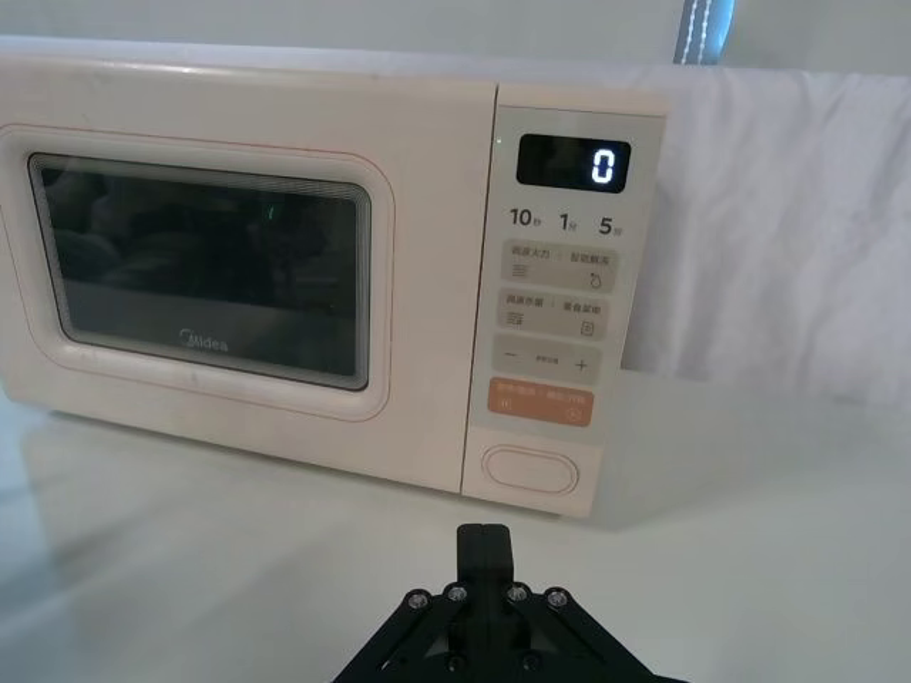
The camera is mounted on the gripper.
Roughly how long would you say the button near 533,356 is?
1: 3 cm 2: 6 cm
=> 2
Teleop here, how wide is the button near 533,356 so I can set the jaws?
=> 2 cm.
how far away is the button near 533,356 from the camera in this shot
1: 31 cm 2: 17 cm
=> 1
